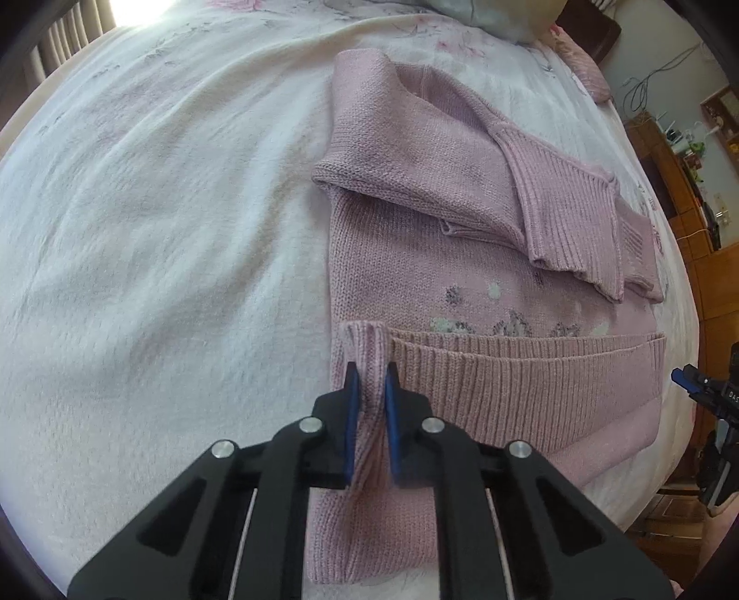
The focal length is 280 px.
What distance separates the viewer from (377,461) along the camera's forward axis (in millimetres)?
118

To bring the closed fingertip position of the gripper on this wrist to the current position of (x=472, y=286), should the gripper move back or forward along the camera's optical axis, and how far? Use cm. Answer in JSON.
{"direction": "forward", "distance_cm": 3.8}

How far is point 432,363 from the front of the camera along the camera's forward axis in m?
0.141

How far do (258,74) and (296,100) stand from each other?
4.3 cm

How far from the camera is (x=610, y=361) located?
0.187 metres

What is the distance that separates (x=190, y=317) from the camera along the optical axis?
0.115 m

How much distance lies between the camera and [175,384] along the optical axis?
10.6 centimetres

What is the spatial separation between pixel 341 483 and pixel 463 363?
0.099 meters

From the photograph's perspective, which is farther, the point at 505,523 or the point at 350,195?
the point at 350,195

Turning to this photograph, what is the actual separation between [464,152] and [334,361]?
17.6 centimetres

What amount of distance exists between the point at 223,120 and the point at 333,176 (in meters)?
0.092

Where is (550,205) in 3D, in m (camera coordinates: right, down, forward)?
(0.147, -0.081, 0.189)

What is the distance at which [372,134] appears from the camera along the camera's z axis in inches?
5.68

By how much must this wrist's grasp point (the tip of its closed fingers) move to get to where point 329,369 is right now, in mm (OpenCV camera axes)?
(-20, -2, 5)

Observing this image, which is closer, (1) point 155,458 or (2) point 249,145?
(1) point 155,458

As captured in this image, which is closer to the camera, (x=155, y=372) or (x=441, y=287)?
(x=155, y=372)

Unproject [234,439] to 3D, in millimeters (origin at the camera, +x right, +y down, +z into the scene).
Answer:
(-64, 64, 112)

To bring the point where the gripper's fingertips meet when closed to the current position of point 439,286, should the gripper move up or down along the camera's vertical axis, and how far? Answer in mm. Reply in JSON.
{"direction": "up", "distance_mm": 44}

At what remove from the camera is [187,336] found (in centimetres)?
11.3

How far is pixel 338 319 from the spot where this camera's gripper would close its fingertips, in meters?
0.032

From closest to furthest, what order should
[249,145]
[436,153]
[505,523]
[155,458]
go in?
[505,523]
[155,458]
[249,145]
[436,153]

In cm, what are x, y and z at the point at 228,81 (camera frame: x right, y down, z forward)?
(-10.6, -16.4, 14.1)

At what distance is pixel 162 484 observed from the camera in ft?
0.286

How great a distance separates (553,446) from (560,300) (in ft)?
0.378

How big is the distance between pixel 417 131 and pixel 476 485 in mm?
211

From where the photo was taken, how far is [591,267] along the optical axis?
19.0cm

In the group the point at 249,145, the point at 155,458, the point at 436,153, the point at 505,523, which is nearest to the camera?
the point at 505,523
